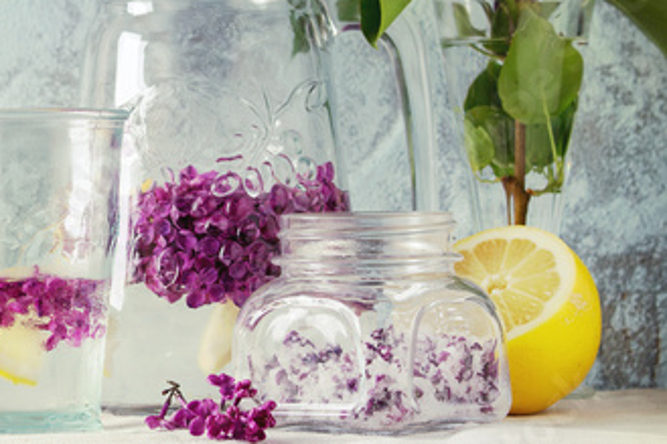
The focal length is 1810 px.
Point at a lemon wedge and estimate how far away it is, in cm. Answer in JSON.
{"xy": [538, 309], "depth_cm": 72.3}
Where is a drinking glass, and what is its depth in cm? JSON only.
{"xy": [27, 260], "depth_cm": 68.5}
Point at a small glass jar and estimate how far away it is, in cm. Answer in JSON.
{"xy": [372, 329], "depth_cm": 67.3}
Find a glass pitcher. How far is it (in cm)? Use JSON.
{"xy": [211, 122], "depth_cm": 71.9}
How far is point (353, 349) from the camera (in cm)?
66.6
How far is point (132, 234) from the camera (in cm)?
71.3
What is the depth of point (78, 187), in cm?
69.4
